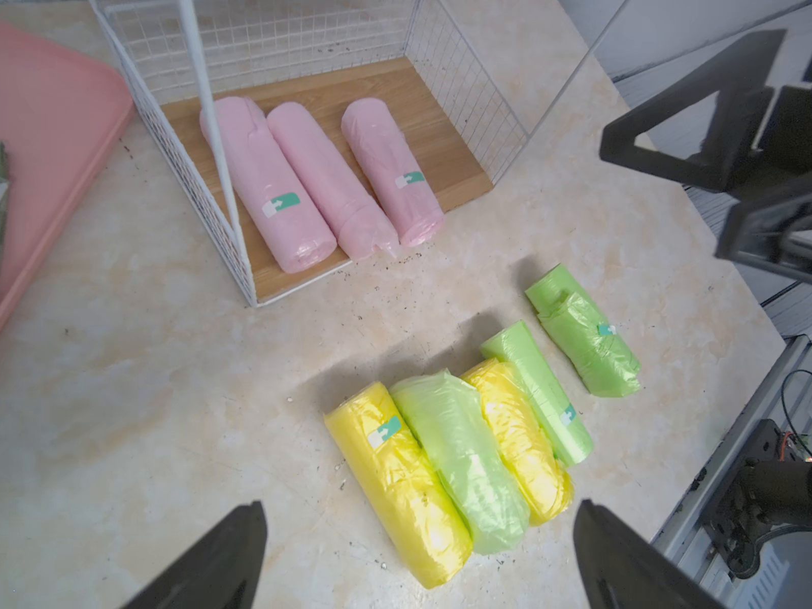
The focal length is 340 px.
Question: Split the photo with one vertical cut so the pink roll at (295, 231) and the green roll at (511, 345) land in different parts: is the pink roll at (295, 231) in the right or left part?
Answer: left

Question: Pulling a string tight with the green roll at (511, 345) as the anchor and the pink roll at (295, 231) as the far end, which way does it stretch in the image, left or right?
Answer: left

